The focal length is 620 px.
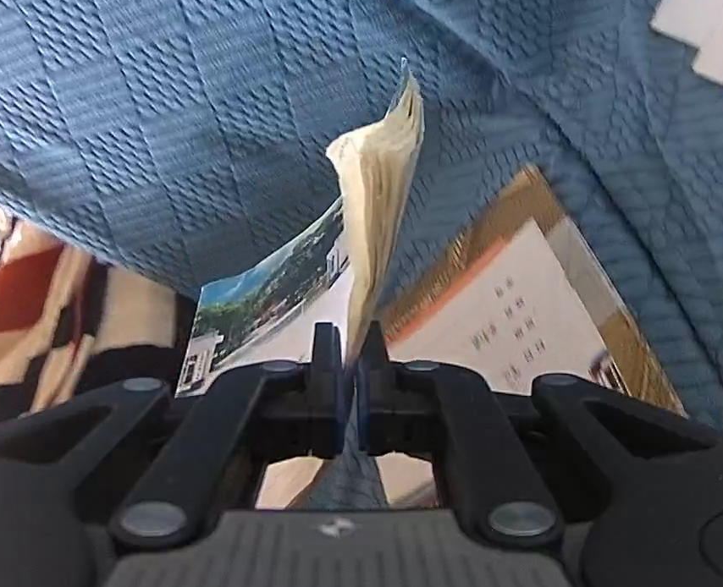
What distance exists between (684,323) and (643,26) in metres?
0.194

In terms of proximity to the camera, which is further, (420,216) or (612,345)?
(420,216)

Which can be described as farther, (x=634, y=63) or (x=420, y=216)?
(x=420, y=216)

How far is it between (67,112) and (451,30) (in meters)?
0.296

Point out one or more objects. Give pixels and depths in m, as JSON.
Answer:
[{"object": "orange-bordered notebook", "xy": [516, 309], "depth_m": 0.366}]

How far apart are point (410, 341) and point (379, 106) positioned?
178mm

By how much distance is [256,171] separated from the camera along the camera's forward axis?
0.494 m

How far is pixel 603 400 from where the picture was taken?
0.085 meters

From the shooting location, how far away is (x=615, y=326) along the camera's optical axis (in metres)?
0.313

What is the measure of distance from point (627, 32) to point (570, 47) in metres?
0.051

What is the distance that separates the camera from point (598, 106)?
14.43 inches

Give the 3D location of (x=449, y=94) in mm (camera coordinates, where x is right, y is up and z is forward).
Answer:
(67, 148, 454)

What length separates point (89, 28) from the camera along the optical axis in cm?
38.3

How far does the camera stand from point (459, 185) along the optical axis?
455 mm

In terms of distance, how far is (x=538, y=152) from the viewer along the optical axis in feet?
1.310

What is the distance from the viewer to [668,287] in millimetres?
305

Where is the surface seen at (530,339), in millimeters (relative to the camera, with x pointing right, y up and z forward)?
(96, -28, 352)

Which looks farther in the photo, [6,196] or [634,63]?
[6,196]
